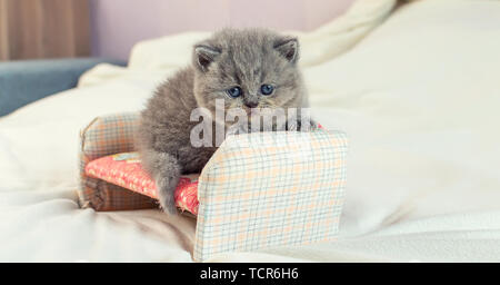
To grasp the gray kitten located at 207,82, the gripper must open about 102 millimeters.
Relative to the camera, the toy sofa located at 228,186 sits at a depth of 684 millimeters.
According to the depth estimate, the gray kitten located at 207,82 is 737 millimeters from the camera.
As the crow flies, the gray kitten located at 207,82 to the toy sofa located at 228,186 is 105 millimeters.
